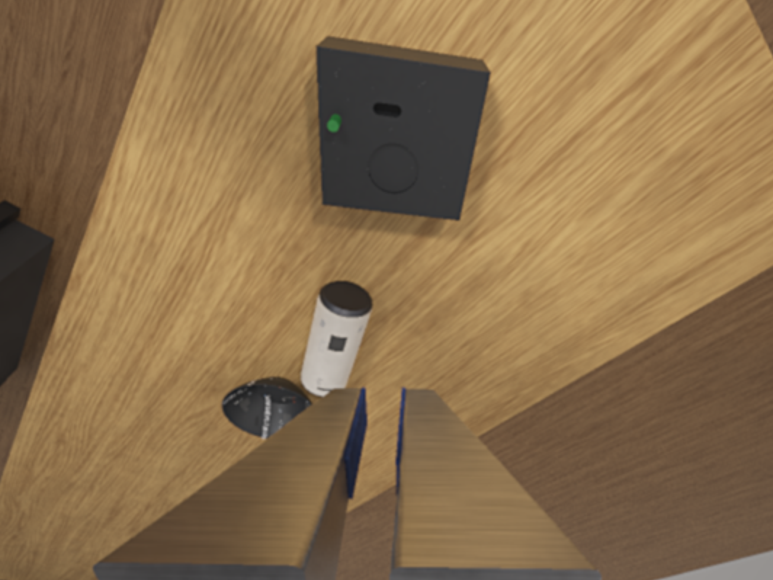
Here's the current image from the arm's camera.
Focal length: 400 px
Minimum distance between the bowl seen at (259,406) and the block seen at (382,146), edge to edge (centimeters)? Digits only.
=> 23.8
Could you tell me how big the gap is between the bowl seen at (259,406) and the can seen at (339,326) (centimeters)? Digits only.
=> 1.7
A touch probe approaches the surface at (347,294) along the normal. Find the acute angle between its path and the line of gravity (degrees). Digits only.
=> 90
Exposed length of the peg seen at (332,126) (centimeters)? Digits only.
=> 1.3
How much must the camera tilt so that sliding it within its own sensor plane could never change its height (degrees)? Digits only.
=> 37
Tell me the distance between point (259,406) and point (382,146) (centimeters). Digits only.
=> 38.8
